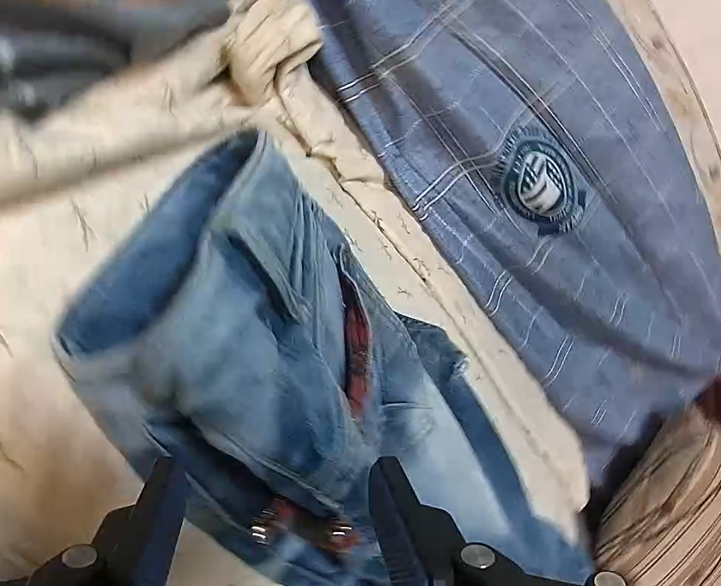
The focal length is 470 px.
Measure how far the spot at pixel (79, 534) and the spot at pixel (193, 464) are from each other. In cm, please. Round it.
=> Estimated: 6 cm.
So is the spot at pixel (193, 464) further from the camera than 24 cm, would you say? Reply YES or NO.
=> NO
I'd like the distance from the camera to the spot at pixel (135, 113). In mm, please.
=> It's 242 mm away.
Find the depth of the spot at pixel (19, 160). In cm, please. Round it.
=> Roughly 16 cm.
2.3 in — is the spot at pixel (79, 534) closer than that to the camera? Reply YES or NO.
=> NO
